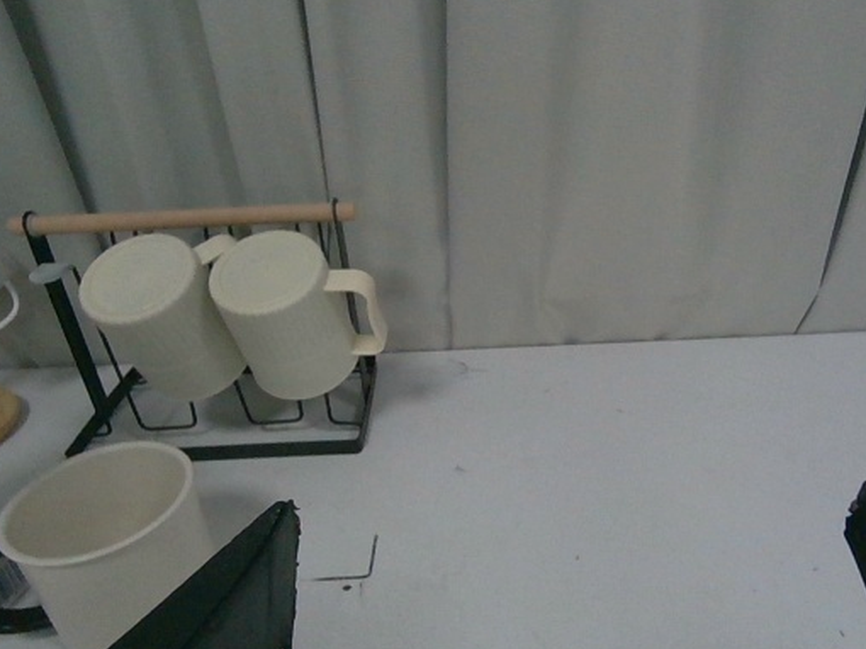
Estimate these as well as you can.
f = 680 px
Question: From this vantage point, how far off is the cup at (x=281, y=301)?
A: 10 cm B: 43 cm C: 21 cm D: 5 cm
Answer: B

Question: will need to grip the cup at (x=281, y=301), how wide is it
A: 20 cm B: 4 cm C: 9 cm
Answer: C

